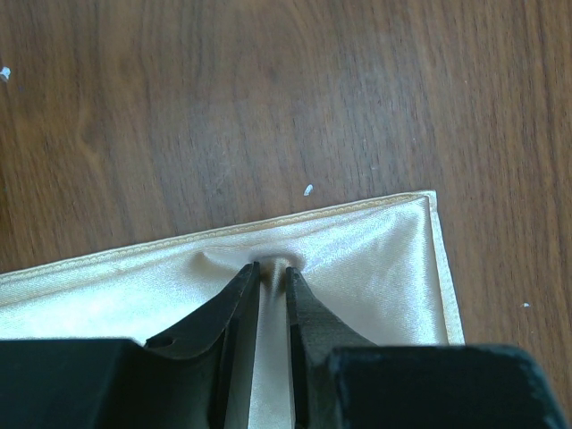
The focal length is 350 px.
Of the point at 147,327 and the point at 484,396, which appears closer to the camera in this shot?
the point at 484,396

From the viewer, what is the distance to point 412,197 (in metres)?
0.15

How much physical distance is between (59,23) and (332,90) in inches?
4.78

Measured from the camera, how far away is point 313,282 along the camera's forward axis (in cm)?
15.3

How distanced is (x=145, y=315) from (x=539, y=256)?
178 millimetres

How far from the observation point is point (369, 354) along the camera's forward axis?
33 millimetres

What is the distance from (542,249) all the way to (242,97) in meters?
0.15

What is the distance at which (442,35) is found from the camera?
0.494 feet

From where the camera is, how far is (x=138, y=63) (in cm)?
15.0

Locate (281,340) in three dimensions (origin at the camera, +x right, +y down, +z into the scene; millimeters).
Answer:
(-5, 54, 151)

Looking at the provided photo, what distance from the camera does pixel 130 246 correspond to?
6.05 inches

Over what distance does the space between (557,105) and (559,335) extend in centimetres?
10.4

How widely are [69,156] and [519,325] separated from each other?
21.6cm

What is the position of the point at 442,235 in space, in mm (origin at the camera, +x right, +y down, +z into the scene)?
(67, 8, 155)

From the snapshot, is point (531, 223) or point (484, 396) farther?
point (531, 223)

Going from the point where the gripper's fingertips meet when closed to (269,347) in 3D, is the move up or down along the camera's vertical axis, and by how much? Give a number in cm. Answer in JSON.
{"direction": "down", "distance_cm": 3.2}

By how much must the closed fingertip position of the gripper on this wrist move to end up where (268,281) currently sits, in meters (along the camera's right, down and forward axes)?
(-0.002, 0.003, 0.004)

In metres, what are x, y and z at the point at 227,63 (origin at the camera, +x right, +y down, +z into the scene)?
(-0.028, -0.067, 0.150)

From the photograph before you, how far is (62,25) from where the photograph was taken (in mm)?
149

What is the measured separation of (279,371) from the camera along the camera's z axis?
15.3 cm

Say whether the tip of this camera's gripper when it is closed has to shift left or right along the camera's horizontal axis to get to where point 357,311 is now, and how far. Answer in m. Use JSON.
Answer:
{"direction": "right", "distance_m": 0.037}

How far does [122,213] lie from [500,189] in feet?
0.55

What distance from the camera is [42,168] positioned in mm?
152

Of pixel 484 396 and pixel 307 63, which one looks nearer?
pixel 484 396

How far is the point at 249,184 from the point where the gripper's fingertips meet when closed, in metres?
0.04
